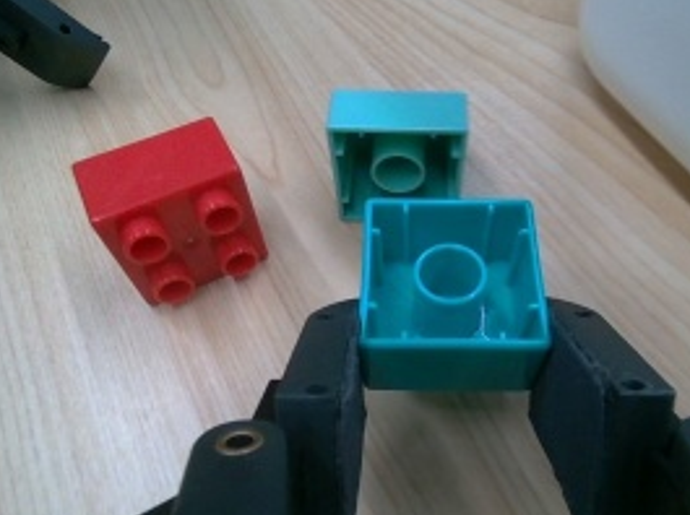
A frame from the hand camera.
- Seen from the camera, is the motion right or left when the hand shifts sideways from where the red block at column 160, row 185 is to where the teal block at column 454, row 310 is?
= right
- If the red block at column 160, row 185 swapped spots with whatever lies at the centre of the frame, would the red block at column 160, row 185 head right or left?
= right
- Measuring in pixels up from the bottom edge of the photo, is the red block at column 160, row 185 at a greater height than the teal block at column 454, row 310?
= yes
